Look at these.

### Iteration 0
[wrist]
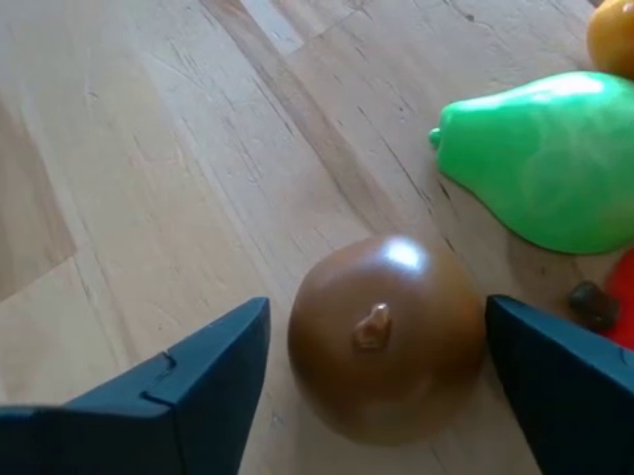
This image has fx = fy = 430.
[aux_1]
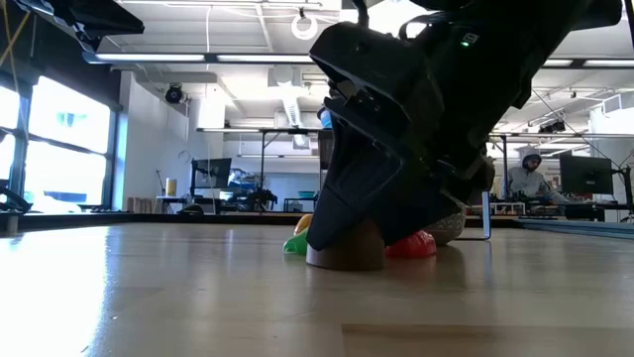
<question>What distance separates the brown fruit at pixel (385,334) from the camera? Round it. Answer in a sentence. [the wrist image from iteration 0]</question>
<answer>It's roughly 9 cm from the lens.</answer>
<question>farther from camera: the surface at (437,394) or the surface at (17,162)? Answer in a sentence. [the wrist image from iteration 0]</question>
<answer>That's the surface at (17,162).</answer>

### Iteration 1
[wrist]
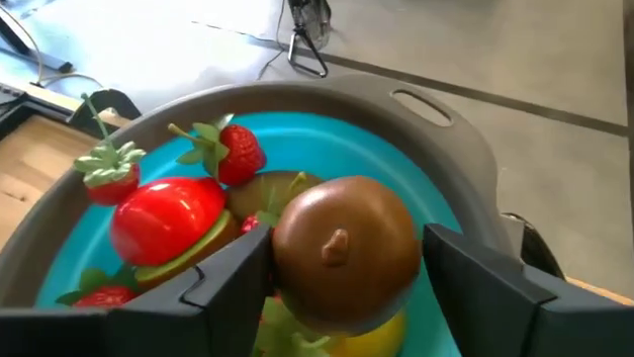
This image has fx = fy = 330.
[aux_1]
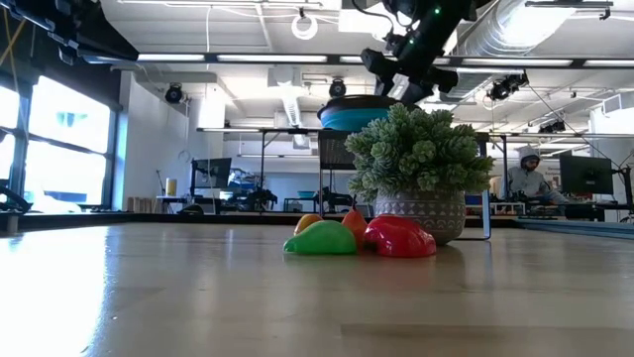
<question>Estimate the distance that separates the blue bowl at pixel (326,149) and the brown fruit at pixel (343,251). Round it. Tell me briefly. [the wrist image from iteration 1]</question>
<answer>Estimated: 11 cm.</answer>
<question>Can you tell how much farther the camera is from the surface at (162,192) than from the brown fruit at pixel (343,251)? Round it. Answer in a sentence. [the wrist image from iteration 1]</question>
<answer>Depth difference is 6 cm.</answer>
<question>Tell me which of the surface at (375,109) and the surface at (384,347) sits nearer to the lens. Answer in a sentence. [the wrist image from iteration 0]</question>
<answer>The nearer one is the surface at (384,347).</answer>
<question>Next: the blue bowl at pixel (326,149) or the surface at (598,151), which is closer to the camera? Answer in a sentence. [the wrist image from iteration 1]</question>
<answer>That would be the blue bowl at pixel (326,149).</answer>
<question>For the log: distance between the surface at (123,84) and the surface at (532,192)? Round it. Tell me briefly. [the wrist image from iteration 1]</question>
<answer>~216 cm</answer>
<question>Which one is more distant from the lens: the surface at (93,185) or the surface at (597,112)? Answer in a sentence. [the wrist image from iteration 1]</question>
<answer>The surface at (597,112) is further.</answer>
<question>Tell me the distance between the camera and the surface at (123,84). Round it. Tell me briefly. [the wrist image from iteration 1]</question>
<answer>Close to 187 cm.</answer>
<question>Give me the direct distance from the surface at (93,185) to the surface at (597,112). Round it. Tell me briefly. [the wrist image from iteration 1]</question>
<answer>Straight line: 211 cm.</answer>
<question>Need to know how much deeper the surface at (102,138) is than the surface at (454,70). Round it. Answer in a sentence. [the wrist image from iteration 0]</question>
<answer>That's about 3 cm.</answer>
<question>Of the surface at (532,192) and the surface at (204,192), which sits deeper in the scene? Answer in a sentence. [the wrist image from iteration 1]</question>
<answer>The surface at (532,192) is farther.</answer>
